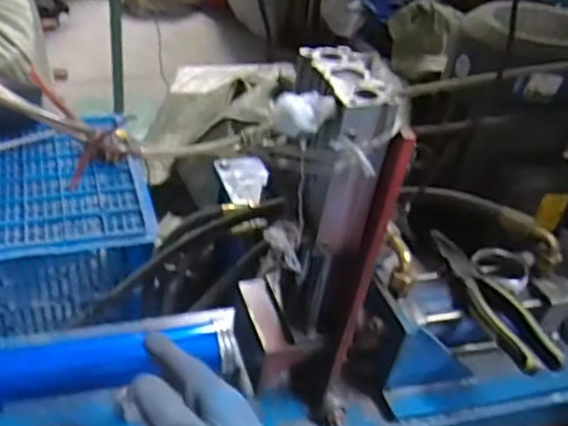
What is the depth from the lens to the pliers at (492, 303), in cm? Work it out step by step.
Edge pixels: (429, 231), (557, 370)
True size across the view: about 19.6 cm
Size in the image = sqrt((557 - 429)^2 + (370 - 231)^2) = 189 px
Focal length: about 590 px
Depth = focal length * true size / size in the image = 590 * 19.6 / 189 = 61.2 cm
